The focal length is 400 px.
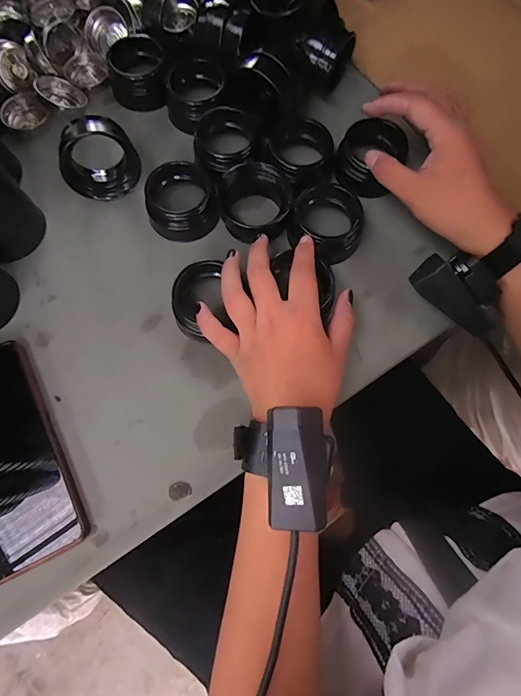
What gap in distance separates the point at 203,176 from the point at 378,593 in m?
0.362

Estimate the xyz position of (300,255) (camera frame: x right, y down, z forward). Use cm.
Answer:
(3.0, -7.0, 30.3)

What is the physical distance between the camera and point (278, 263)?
1.057 feet

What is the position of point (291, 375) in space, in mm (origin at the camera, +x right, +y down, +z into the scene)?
(21, 19, 278)

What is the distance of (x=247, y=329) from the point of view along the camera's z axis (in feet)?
0.975

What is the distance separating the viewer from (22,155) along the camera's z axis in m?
0.391

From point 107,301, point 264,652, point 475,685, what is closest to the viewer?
point 475,685

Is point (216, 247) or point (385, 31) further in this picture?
point (385, 31)

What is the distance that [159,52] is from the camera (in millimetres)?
400

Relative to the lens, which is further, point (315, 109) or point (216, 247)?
point (315, 109)

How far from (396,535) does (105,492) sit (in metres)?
0.228

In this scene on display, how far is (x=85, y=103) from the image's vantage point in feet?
1.318

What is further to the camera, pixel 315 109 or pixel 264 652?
pixel 315 109

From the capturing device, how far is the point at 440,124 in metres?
0.291

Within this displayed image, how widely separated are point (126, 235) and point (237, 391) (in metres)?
0.175

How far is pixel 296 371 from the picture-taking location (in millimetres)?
278

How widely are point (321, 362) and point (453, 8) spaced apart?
0.412 meters

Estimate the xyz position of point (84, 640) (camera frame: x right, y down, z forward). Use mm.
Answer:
(-374, 622, 861)

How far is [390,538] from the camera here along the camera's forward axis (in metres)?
0.320

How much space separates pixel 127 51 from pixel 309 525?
1.456 feet

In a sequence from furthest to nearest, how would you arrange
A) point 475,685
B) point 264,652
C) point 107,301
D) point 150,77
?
point 150,77 → point 107,301 → point 264,652 → point 475,685

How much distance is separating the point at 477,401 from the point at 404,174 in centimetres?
55.8

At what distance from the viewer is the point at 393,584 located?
296 mm
